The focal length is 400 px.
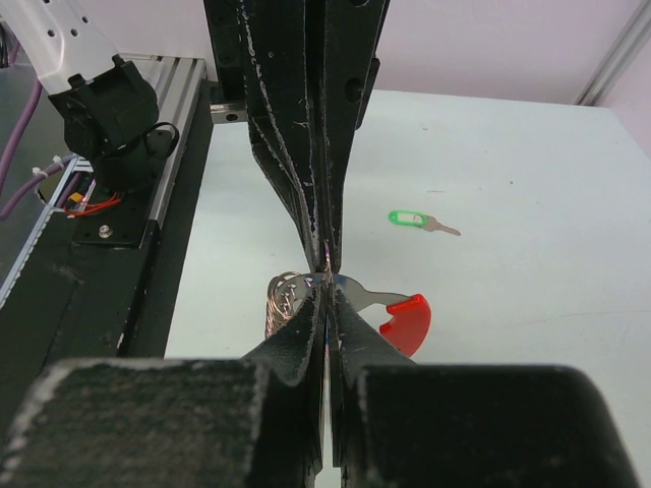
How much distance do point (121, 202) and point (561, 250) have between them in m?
0.547

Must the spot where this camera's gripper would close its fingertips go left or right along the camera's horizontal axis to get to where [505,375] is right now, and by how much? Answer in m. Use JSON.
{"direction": "right", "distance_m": 0.016}

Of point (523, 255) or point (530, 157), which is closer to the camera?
point (523, 255)

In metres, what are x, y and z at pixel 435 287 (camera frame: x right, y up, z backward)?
(0.120, -0.046, -0.450)

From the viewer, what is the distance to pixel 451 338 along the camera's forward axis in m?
0.412

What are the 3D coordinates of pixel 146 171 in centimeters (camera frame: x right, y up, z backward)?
(-21.8, 8.9, -47.0)

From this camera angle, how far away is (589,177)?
1.971 ft

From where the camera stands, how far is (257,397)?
0.035m

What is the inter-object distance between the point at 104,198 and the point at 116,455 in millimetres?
509

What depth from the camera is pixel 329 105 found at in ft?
0.488

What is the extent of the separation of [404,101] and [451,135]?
0.106 metres

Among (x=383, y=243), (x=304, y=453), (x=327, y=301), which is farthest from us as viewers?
(x=383, y=243)

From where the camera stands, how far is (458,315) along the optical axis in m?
0.430

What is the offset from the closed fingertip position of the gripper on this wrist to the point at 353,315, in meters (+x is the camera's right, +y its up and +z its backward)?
(0.008, -0.002, 0.041)

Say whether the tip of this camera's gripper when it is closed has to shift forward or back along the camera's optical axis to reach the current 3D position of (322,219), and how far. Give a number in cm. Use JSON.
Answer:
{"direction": "forward", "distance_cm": 2.1}

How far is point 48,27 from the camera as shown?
0.340 m

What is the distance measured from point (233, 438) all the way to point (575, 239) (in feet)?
1.932

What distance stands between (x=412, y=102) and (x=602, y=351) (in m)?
0.462

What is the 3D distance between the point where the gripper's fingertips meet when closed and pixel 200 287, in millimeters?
305

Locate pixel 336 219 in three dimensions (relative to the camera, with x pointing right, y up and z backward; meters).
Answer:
(0.003, 0.012, -0.171)

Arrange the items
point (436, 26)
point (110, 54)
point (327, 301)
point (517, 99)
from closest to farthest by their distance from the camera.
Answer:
1. point (327, 301)
2. point (110, 54)
3. point (436, 26)
4. point (517, 99)

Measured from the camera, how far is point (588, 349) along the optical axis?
41.9 centimetres

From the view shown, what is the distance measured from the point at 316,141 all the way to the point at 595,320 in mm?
435

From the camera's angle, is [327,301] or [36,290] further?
[36,290]

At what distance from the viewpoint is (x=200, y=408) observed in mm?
32

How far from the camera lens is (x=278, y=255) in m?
0.455

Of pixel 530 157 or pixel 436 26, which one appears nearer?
pixel 530 157
